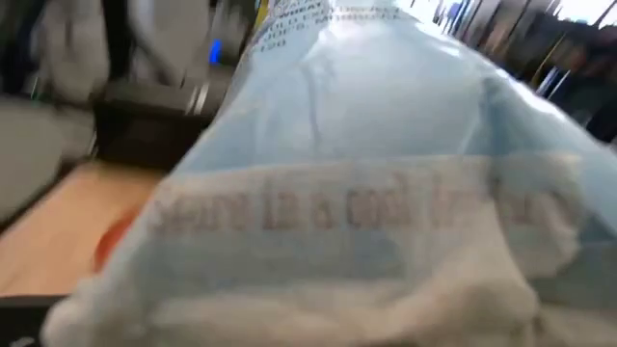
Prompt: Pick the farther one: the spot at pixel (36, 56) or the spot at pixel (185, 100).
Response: The spot at pixel (36, 56)

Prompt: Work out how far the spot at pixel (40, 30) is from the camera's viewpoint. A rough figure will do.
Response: Approx. 0.62 m

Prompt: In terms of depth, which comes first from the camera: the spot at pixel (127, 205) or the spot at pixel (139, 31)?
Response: The spot at pixel (127, 205)

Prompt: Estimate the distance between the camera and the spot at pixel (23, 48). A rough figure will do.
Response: Approx. 0.67 m

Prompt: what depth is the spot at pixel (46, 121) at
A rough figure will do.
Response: Approx. 0.66 m

